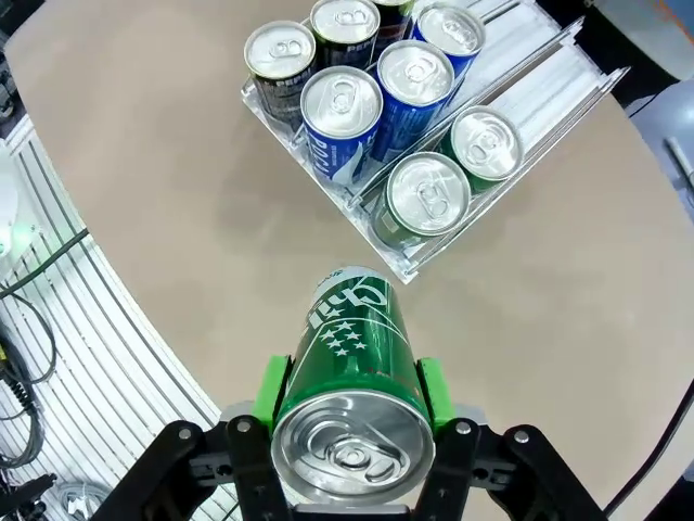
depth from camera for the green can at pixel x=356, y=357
4 inches.
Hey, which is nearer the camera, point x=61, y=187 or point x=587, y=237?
Point x=587, y=237.
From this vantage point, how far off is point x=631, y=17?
13 inches.
